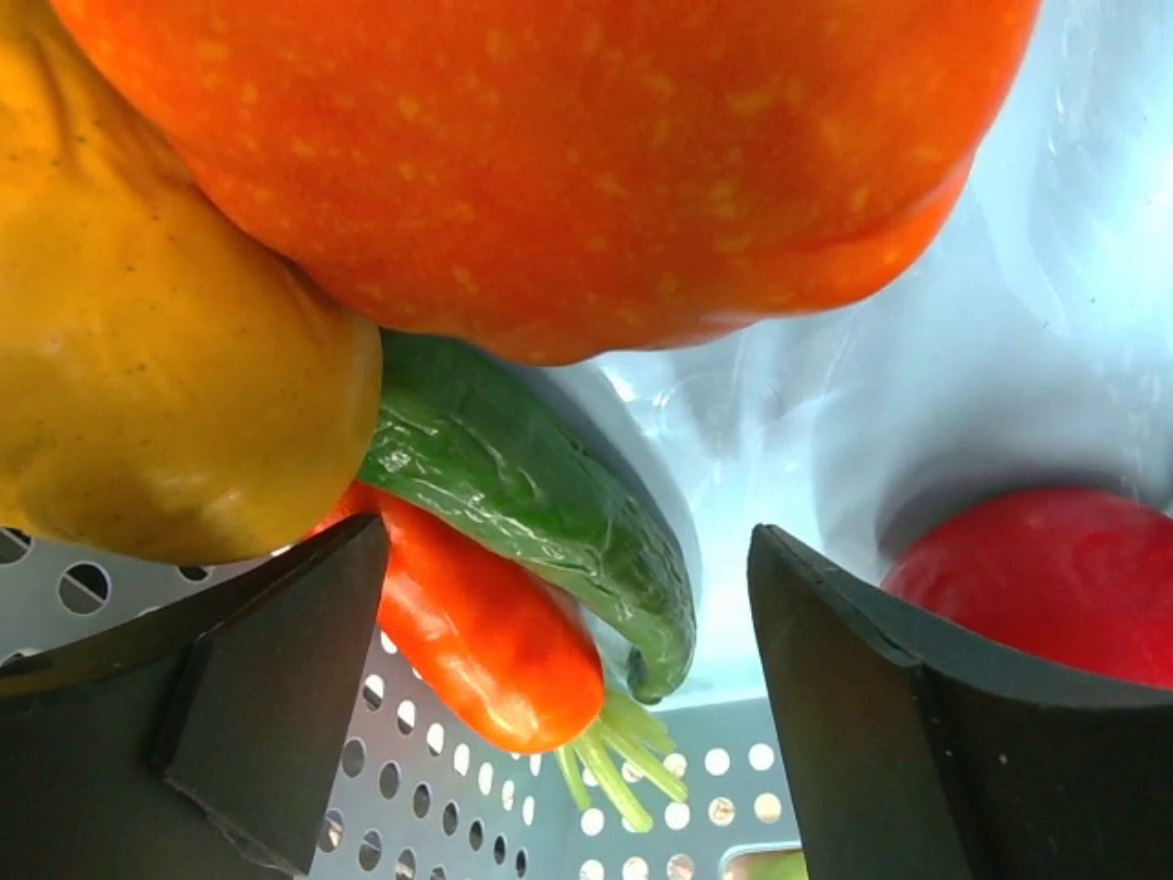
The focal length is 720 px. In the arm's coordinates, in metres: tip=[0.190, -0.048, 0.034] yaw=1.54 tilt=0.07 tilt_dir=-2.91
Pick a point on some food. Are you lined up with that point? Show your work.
Food: at (189, 393)
Going straight down, the gripper lands at: (560, 539)
Offset right in the picture ≈ -0.031 m
Offset up in the picture ≈ 0.074 m
Picture right, in the arm's axes = (cos(yaw), sin(yaw)) = (cos(1.54), sin(1.54)) = (0.031, 1.000)
Picture up, in the arm's axes = (-sin(yaw), cos(yaw)) = (-1.000, 0.031)
Move = offset right × picture right + offset up × picture up = -0.031 × (0.031, 1.000) + 0.074 × (-1.000, 0.031) = (-0.075, -0.029) m
New position = tip + move = (0.190, -0.048) + (-0.075, -0.029) = (0.115, -0.077) m
Distance to move = √((-0.075)² + (-0.029)²) = 0.080 m
Lined up (within 0.02 m)? 0.080 ≥ 0.02, so no
